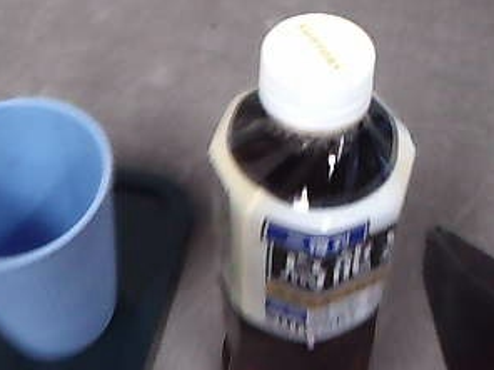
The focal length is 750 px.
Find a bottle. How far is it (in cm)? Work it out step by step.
Pixel: (312, 159)
Edge pixels: (222, 203), (393, 241)
Apparent size = √((393 − 222)² + (241 − 203)²) = 175 px
Physical size ≈ 5.3 cm
Distance from the camera = focal length × physical size ÷ apparent size = 750 × 5.3 ÷ 175 = 22.7 cm
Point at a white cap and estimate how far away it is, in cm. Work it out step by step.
Pixel: (317, 59)
Edge pixels: (317, 14), (317, 132)
Apparent size = 132 − 14 = 118 px
Physical size ≈ 3.2 cm
Distance from the camera = focal length × physical size ÷ apparent size = 750 × 3.2 ÷ 118 = 20.3 cm
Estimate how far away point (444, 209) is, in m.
0.40
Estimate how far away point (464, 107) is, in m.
0.45
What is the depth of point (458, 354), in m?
0.11
